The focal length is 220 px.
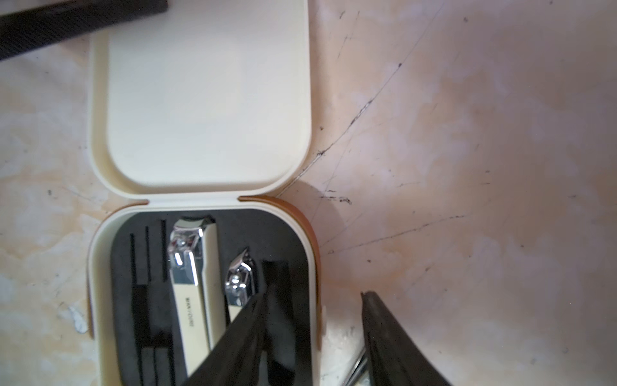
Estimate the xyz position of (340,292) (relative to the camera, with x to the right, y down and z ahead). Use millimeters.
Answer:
(17, 49, 112)

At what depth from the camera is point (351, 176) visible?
4.29 inches

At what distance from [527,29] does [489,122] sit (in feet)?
0.14

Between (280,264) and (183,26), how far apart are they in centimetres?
11.8

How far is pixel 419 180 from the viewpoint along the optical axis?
107 millimetres

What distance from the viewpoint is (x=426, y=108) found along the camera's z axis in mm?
106

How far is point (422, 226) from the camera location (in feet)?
0.35

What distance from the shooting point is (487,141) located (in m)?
0.10

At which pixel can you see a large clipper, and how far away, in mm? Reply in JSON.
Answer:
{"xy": [192, 284], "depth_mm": 93}

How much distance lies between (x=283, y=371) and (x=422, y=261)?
0.08 meters

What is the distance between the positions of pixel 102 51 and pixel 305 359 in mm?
170

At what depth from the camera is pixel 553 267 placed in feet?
0.34

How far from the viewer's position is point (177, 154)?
109 mm

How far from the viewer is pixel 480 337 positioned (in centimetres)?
10.8

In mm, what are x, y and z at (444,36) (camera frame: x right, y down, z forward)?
(66, -70, 105)
